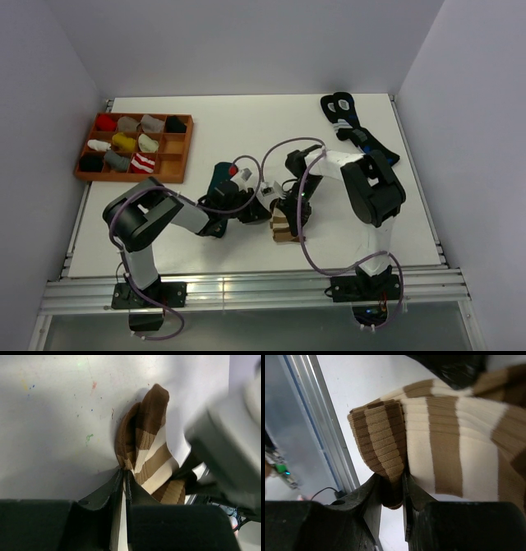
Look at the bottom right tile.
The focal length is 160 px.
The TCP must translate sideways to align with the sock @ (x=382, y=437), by 0.6 cm left.
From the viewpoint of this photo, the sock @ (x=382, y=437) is 11.7 cm away.
